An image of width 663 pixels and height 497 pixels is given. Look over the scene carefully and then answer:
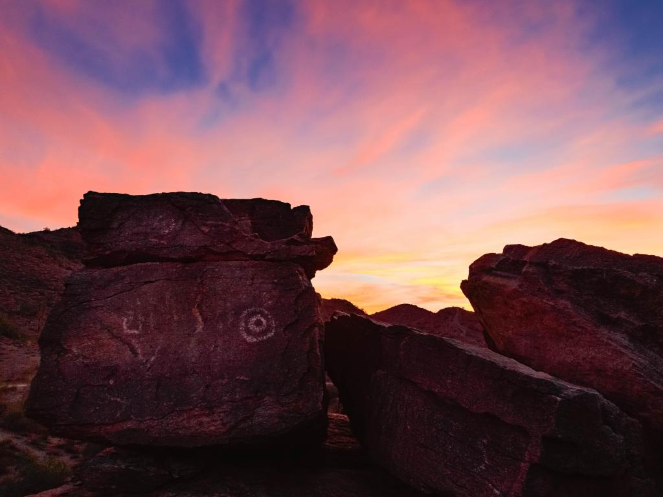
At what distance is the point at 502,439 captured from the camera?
6758 millimetres

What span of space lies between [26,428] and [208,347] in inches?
508

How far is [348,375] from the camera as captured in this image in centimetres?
1026

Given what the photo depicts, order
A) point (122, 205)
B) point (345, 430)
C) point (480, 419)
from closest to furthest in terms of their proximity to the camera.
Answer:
point (480, 419) < point (122, 205) < point (345, 430)

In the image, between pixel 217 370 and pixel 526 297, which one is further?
pixel 526 297

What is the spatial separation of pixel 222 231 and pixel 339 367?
4848 mm

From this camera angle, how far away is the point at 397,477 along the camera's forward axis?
7.81m

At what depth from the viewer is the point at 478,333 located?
1936cm

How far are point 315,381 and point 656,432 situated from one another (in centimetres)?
673

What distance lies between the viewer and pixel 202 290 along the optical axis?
26.6ft

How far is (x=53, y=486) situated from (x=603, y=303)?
1522cm

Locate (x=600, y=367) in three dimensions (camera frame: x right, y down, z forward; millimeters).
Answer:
(5407, 2388, 8297)

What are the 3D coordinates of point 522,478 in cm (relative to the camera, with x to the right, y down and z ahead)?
(293, 354, 635)

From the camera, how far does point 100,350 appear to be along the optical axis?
7734 millimetres

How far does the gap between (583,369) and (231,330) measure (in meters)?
7.15

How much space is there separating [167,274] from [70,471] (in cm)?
968

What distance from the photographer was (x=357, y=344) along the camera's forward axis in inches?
393

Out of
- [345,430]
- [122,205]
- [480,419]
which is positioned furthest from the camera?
[345,430]

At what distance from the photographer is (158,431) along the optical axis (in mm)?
7234

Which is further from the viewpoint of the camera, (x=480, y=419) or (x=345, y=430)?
(x=345, y=430)

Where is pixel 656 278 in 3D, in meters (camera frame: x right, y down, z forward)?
(7.08, 0.66, 8.98)

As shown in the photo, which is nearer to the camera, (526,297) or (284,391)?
(284,391)

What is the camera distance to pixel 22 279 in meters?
39.8
